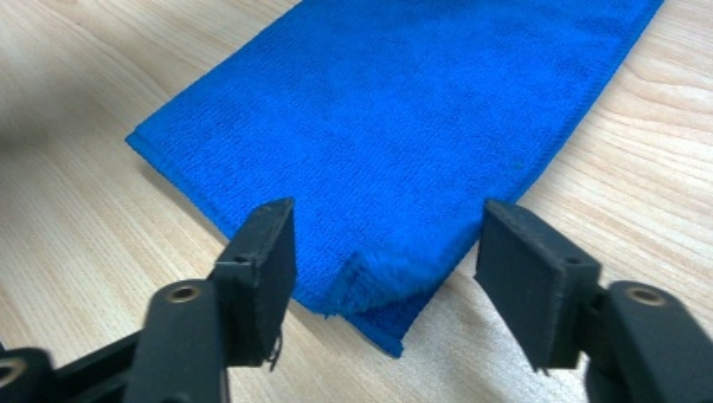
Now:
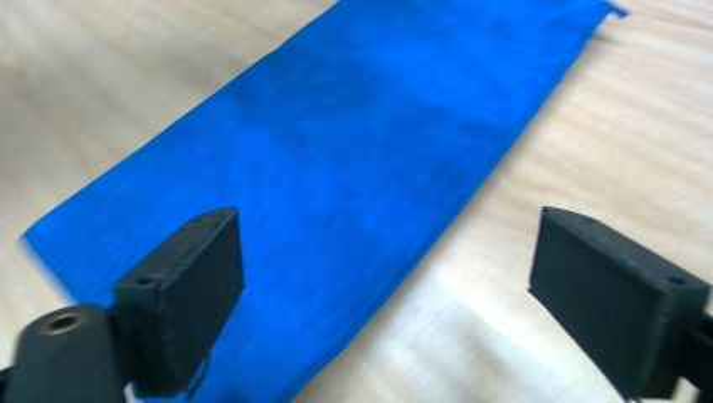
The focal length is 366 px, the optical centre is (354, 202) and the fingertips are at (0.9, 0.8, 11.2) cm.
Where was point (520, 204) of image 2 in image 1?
[651, 96]
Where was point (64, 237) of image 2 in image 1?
[173, 138]
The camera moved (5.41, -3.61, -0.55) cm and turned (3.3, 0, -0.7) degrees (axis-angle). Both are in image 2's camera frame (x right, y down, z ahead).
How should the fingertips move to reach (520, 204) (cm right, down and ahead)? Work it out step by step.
Same point in image 1: (651, 96)
Lens distortion: small
Without the rotation = (651, 96) rotated by (-3.3, 0, 0.7) degrees = (648, 122)
Parallax in x = 648 - 520 = 128 px
Pixels from centre = 648 - 354 = 294 px
Depth = (focal length * move right - pixels from centre * move ahead) / parallax = (366 * 5.41 - 294 * (-0.55)) / 128 = (1980.06 - (-161.7)) / 128 = 2141.76 / 128 = 16.7 cm
Right of the camera = (x - centre x) * depth / focal length = (520 - 354) * 16.7 / 366 = 7.6 cm
Down from the camera = (y - centre y) * depth / focal length = (204 - 202) * 16.7 / 366 = 0.1 cm
From the fingertips = (right, down, depth) - fingertips = (7.6, 0.1, 16.7) - (0.9, 0.8, 11.2) = (6.7, -0.7, 5.5) cm
If I closed now, would that point be between the fingertips? no
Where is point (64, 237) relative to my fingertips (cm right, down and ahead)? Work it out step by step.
Same point in image 1: (173, 138)
Lens distortion: small
Without the rotation = (173, 138) rotated by (-3.3, 0, 0.7) degrees = (175, 157)
Parallax in x = 175 - 64 = 111 px
Pixels from centre = 175 - 354 = -179 px
Depth = (focal length * move right - pixels from centre * move ahead) / parallax = (366 * 5.41 - (-179) * (-0.55)) / 111 = (1980.06 - 98.45) / 111 = 1881.61 / 111 = 17.0 cm
Right of the camera ≈ -13.7 cm
Down from the camera ≈ 1.6 cm
From the fingertips = (right, down, depth) - fingertips = (-13.7, 1.6, 17.0) - (0.9, 0.8, 11.2) = (-14.6, 0.8, 5.8) cm
If I closed now, would that point be between the fingertips? no
